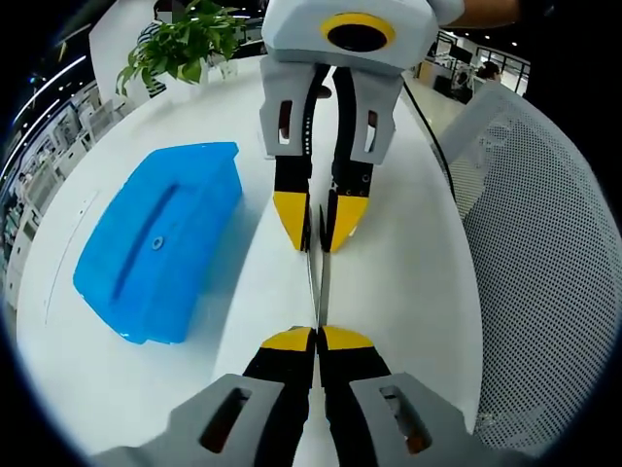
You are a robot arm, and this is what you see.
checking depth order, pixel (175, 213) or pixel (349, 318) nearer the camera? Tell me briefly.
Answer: Pixel (349, 318) is closest.
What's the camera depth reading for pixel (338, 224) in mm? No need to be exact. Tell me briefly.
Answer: 134 mm, roughly.
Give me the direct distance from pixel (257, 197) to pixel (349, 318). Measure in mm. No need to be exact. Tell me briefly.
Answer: Somewhere around 136 mm.
